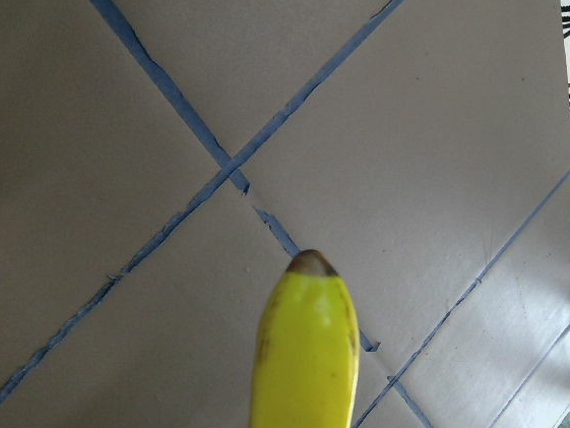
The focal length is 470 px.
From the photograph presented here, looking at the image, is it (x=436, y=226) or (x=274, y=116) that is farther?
(x=436, y=226)

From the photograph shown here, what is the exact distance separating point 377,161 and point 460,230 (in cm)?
18.9

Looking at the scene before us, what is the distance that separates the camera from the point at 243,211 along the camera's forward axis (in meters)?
0.360

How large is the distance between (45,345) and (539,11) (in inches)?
21.52

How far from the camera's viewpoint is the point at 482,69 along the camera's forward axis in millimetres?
474

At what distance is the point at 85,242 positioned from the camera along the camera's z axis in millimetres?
295

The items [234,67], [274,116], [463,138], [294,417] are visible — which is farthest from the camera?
[463,138]

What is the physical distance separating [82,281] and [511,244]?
1.834ft

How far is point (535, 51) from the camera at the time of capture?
51.8 centimetres

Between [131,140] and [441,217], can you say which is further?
[441,217]

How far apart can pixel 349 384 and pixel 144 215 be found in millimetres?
215

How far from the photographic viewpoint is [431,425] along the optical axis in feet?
2.320

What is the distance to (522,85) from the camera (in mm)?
527

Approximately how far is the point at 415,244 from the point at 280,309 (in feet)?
1.322

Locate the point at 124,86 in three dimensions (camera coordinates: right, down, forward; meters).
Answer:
(-0.094, -0.075, 0.277)

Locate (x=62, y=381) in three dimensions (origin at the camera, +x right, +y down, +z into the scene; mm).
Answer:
(-154, 116, 319)

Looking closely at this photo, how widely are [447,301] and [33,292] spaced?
0.482 meters

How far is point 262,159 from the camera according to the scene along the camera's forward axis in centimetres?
35.4

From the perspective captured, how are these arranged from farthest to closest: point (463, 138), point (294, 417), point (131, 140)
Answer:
point (463, 138) > point (131, 140) > point (294, 417)

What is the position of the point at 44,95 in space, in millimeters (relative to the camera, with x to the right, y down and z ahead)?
(-130, -64, 253)

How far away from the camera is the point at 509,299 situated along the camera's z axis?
71.1cm

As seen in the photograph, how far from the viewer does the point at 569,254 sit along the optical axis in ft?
2.589
